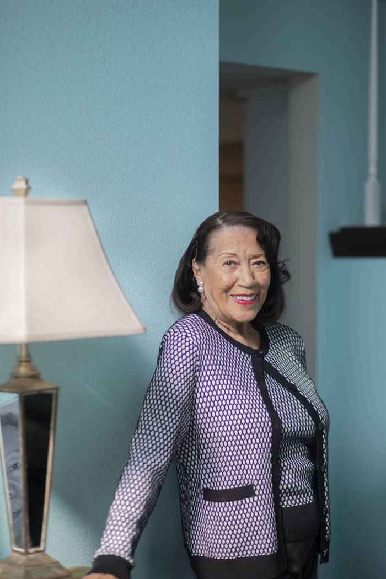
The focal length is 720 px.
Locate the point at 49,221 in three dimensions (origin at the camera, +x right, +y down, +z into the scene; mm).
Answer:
(-226, -107, 1143)

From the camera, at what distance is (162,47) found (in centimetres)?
165

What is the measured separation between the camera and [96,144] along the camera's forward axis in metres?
1.54

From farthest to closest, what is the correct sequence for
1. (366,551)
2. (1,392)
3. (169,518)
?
1. (366,551)
2. (169,518)
3. (1,392)

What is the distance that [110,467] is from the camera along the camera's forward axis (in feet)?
5.29

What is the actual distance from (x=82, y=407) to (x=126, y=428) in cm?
13

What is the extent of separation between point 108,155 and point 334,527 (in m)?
2.26

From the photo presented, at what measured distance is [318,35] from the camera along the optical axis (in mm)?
3084

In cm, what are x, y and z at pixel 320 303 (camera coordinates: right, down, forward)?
(56, 6, 316)

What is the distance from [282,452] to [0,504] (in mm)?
595

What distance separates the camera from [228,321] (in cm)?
165

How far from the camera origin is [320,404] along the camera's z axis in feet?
5.58

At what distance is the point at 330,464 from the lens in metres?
3.27

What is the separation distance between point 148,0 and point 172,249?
0.56m

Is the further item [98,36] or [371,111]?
[371,111]

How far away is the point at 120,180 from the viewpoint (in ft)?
5.21

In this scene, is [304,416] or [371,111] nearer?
[304,416]

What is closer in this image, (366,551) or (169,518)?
(169,518)

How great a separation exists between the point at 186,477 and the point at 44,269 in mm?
700

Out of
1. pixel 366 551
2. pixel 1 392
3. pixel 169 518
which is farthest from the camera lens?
pixel 366 551

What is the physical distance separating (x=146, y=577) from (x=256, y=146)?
236 centimetres

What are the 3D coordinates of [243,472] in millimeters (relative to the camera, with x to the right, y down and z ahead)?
(105, 381, 1504)

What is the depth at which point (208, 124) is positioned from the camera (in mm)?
1737
